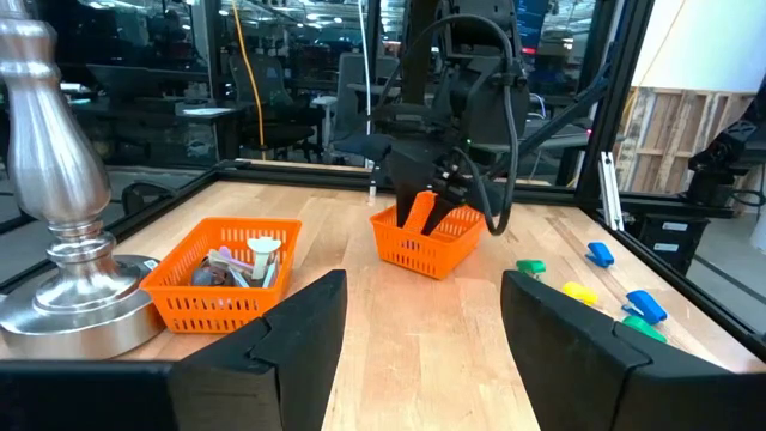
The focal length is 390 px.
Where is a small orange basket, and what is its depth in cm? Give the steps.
Position in the image: (200, 309)
Opposite edges: (147, 275), (289, 275)
Apparent size = 289 - 147 = 142 px
Actual size ~ 12.0 cm
Depth = focal length * actual size / apparent size = 390 * 12.0 / 142 = 33.0 cm
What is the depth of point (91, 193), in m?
0.309
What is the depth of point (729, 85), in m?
2.823
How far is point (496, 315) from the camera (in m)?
0.411
